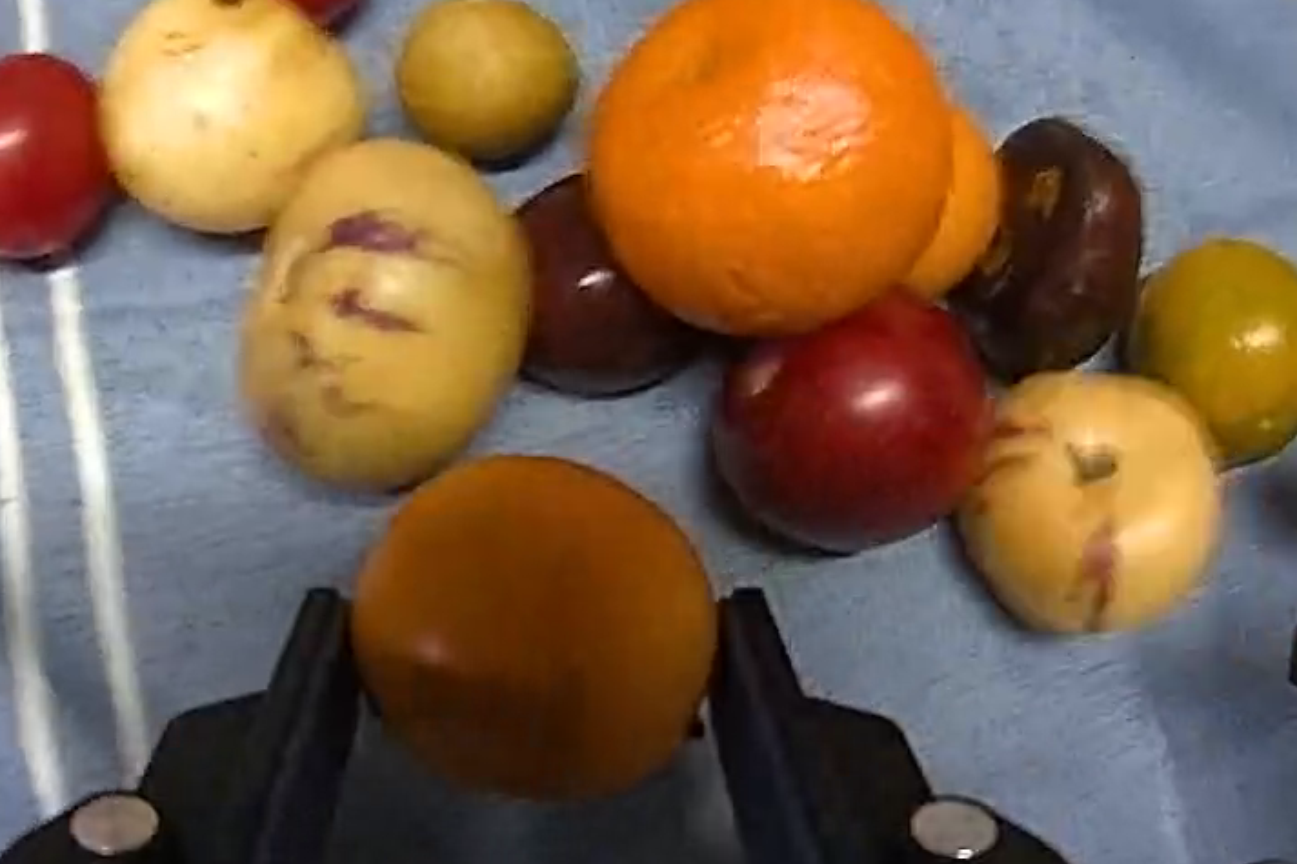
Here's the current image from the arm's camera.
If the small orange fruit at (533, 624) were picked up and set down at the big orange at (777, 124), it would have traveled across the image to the right.
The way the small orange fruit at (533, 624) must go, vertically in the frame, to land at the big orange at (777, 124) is up.
